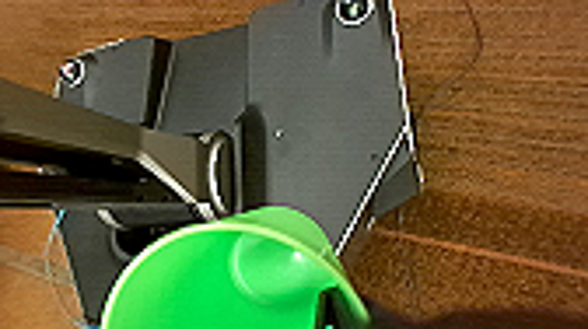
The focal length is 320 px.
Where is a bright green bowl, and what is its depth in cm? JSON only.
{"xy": [232, 274], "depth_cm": 17.9}
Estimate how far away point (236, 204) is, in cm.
43.6
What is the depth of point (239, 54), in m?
0.556
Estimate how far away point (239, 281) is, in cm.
17.9
